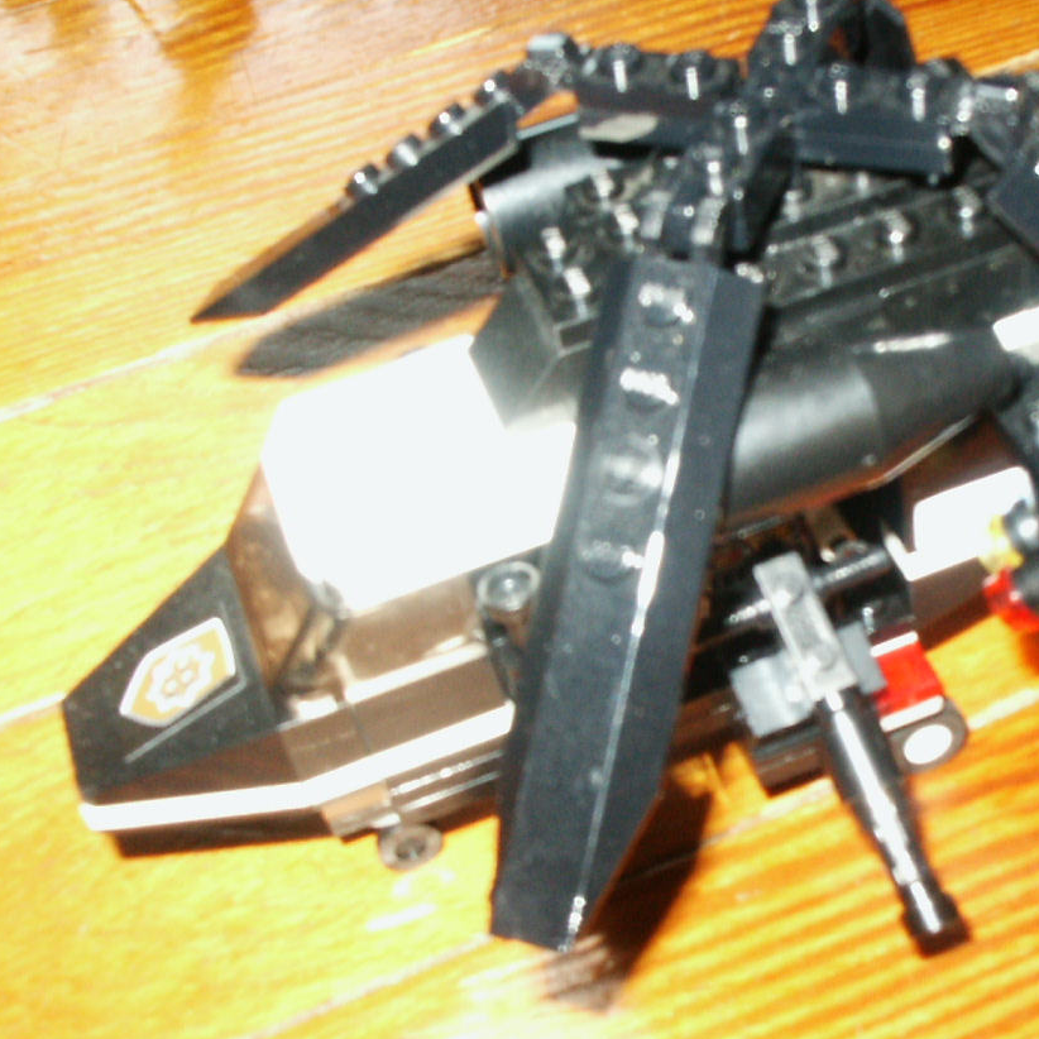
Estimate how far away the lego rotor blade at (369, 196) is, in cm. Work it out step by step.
Edges: (197, 321), (538, 91)
Actual size ≈ 4.8 cm
Apparent size = √((538 − 197)² + (321 − 91)²) = 411 px
Focal length ≈ 2050 px
Depth = focal length × actual size / apparent size = 2050 × 4.8 / 411 = 23.9 cm
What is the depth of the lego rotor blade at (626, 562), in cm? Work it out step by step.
Edges: (693, 258), (545, 945)
Actual size ≈ 6.4 cm
Apparent size = √((693 − 545)² + (945 − 258)²) = 703 px
Depth = focal length × actual size / apparent size = 2050 × 6.4 / 703 = 18.7 cm
